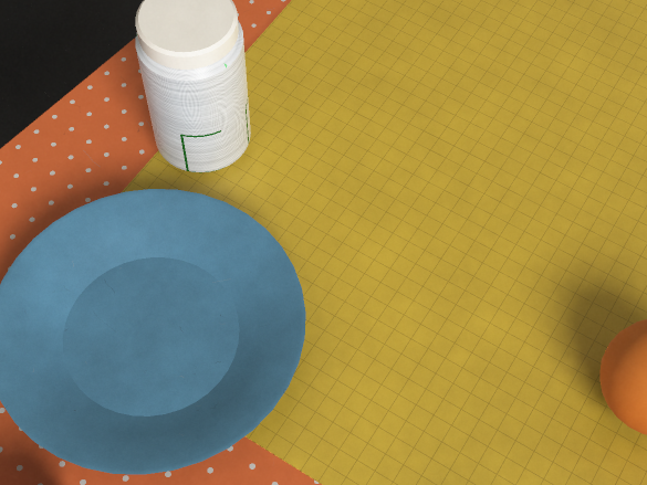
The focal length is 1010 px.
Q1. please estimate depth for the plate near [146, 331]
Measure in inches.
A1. 24.6

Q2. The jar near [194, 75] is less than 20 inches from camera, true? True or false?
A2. false

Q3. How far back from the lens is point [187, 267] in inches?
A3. 25.5

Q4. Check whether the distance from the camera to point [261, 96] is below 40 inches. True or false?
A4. true

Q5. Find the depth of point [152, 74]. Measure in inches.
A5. 24.0

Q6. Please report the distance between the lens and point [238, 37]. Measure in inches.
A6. 24.3

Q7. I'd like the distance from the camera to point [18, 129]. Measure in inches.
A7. 67.9

